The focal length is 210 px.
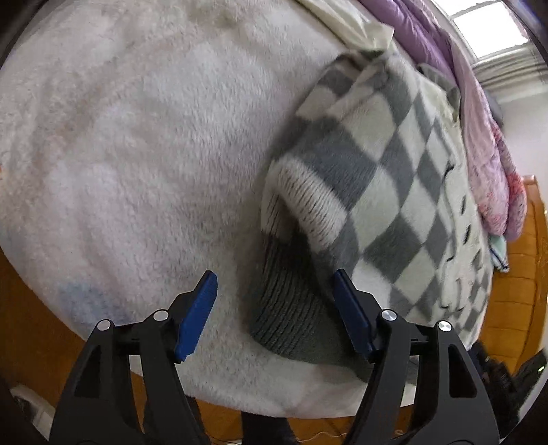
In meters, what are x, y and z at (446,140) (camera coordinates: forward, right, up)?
(0.180, 0.213, 0.100)

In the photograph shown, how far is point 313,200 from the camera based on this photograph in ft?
0.347

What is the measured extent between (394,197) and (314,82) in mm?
141

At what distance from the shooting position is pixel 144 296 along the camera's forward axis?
0.391 ft

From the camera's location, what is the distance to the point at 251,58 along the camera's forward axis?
0.499ft

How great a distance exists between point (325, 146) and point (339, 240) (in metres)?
0.055

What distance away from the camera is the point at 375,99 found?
0.120 metres

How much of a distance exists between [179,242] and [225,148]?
0.076 m

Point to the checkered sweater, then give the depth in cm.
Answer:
[387, 178], 12.8 cm

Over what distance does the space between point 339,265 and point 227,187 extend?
9.2 centimetres

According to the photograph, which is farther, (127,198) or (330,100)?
(330,100)

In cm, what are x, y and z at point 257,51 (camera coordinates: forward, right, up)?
(15.4, -1.8, 16.4)

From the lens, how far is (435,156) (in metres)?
0.164

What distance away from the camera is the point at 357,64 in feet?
0.619

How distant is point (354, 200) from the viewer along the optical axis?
11.7cm

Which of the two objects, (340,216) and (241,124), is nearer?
(340,216)

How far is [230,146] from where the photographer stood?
0.482 feet
